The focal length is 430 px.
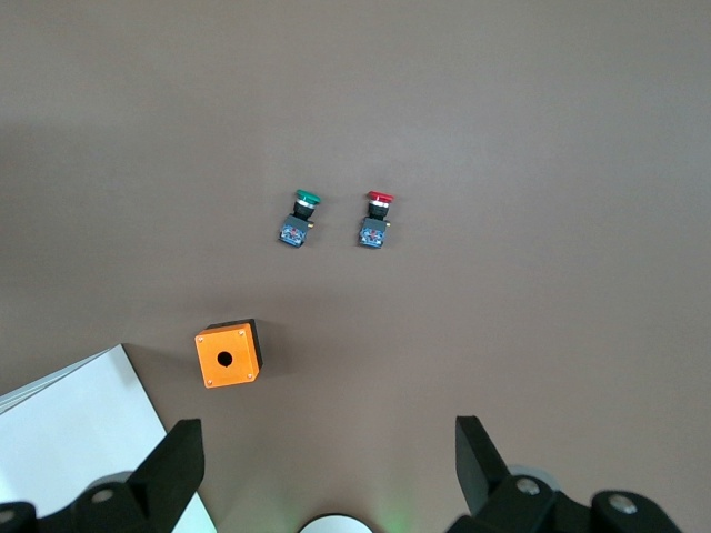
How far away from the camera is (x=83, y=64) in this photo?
1.999 ft

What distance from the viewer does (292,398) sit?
68.3cm

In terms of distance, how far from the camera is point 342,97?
2.039 ft

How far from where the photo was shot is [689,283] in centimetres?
66.8

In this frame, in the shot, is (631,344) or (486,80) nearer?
(486,80)

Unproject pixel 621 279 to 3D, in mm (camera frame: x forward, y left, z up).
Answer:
(665, -411, -17)

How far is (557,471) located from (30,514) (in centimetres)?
78.7

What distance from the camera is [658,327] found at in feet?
2.221

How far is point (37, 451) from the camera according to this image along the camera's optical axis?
0.439m

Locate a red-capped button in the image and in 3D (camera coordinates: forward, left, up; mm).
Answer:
(377,218), at (633, -28, 74)

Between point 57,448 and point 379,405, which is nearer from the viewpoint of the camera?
point 57,448

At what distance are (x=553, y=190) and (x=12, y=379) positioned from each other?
0.888m

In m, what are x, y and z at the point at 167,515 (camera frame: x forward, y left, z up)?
(0.123, 0.055, -0.072)

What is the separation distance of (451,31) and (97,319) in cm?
68.3

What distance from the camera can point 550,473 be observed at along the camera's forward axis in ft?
2.326

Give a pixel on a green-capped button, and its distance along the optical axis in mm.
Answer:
(298, 218), 620 mm

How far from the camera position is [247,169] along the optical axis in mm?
634

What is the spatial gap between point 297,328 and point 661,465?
0.647 m

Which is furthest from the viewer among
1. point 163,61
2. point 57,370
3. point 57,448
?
point 57,370
